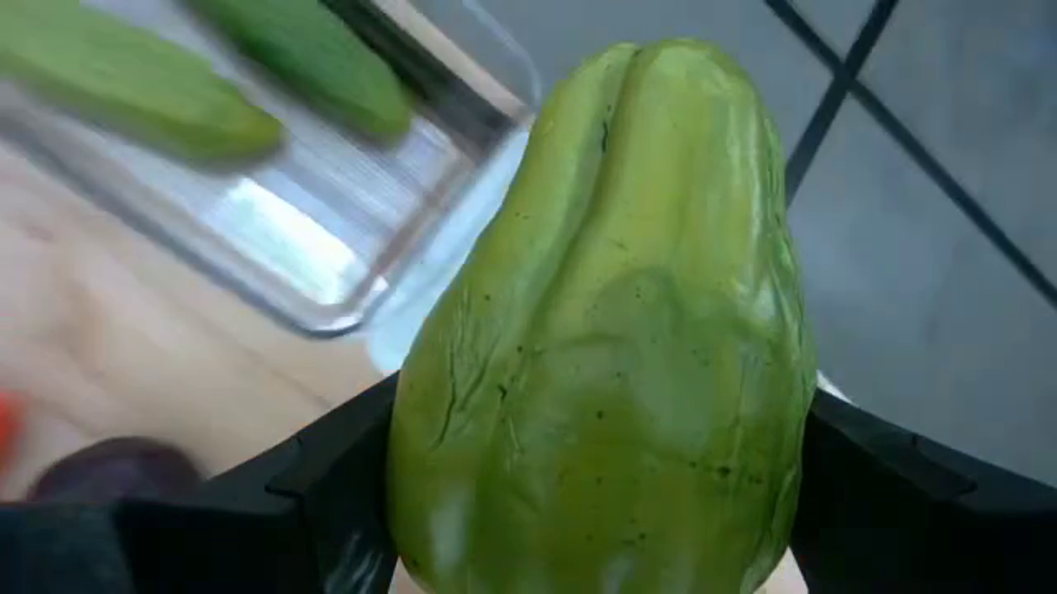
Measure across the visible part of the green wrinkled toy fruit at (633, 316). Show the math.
Real size ≈ 5.6 cm
Edge pixels: (428, 316), (805, 316)
Apparent size = 805 - 428 = 377 px
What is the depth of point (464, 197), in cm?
32.6
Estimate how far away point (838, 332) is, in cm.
157.3
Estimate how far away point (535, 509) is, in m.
0.067
